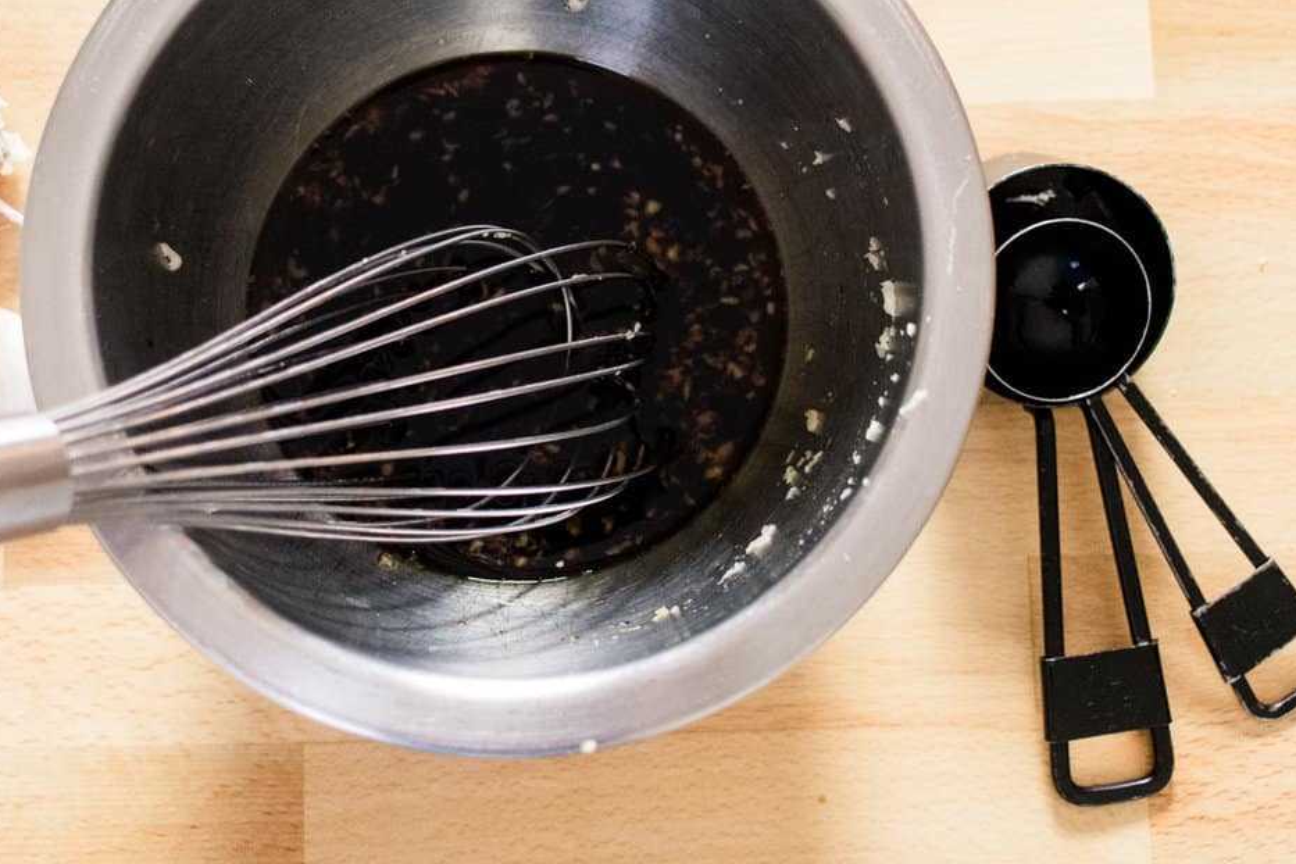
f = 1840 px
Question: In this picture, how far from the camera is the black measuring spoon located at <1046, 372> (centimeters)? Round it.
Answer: 41 centimetres

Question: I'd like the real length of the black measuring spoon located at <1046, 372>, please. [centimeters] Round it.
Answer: 14 centimetres

